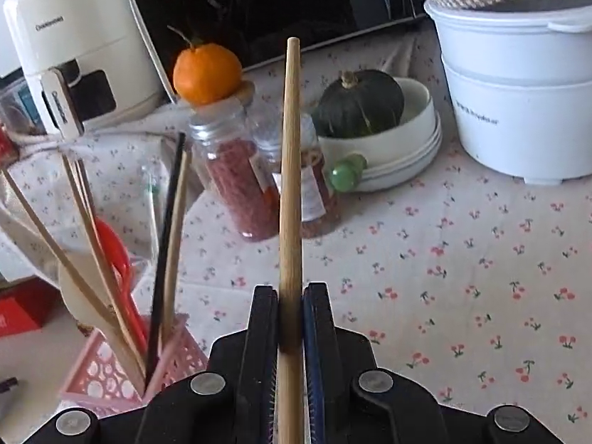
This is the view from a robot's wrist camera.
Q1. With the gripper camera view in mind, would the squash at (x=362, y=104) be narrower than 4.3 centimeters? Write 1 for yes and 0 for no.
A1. 0

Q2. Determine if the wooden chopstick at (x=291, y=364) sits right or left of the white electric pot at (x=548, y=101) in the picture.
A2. left

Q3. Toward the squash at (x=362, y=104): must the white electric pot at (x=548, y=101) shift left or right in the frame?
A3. left

